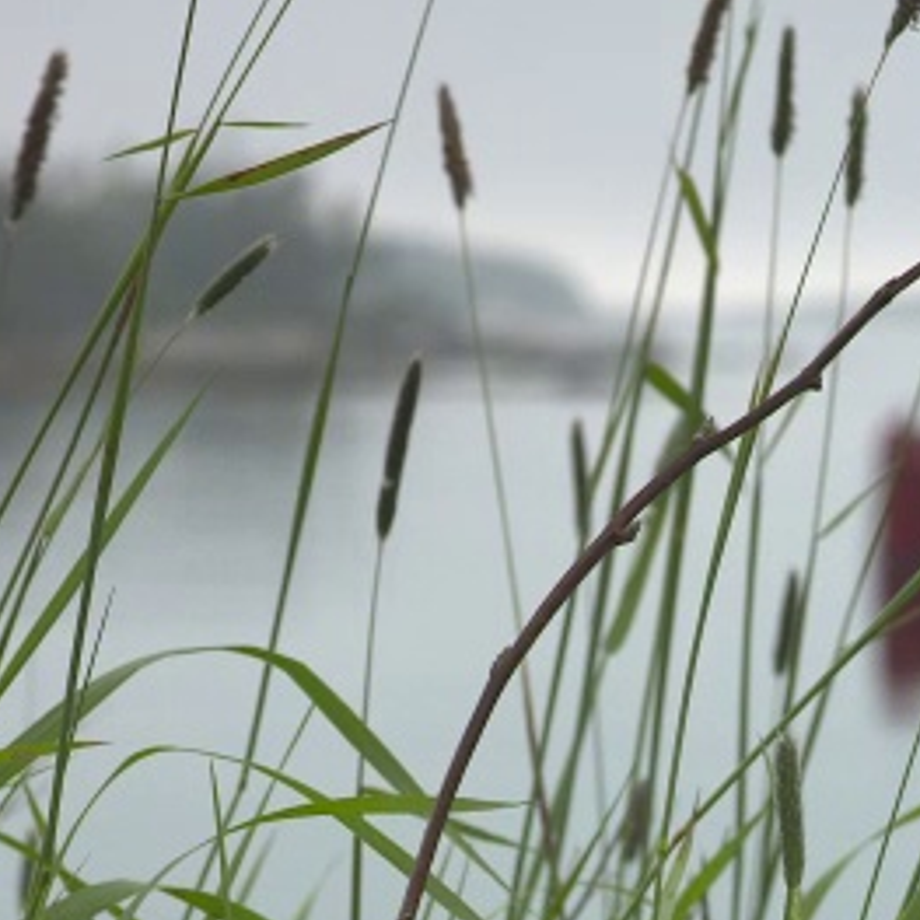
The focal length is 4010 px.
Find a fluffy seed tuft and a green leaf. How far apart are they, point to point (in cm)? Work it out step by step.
Fluffy seed tuft: pixel (36, 134), depth ~ 160.2 cm
Green leaf: pixel (281, 166), depth ~ 126.5 cm
Offset across the image ~ 15.8 cm
Depth offset = 160.2 - 126.5 = 33.7 cm
Distance = sqrt(offset across the image**2 + depth offset**2) = sqrt(15.8**2 + 33.7**2) = 37.2 cm
